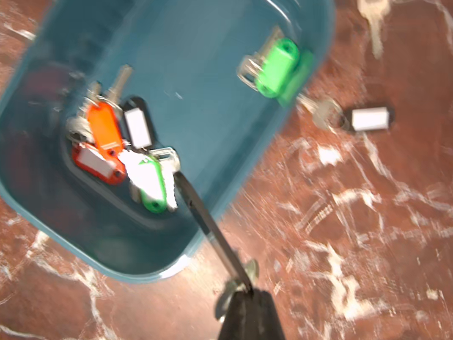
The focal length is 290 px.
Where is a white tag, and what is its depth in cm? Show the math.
Pixel: (135, 117)
Opposite edges: (132, 109), (143, 147)
Size in the image = sqrt((143 - 132)**2 + (147 - 109)**2) = 40 px
Real size ~ 3.3 cm
Distance = focal length * real size / size in the image = 290 * 3.3 / 40 = 23.9 cm
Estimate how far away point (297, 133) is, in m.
0.26
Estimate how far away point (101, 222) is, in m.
0.25
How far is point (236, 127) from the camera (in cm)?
25.2
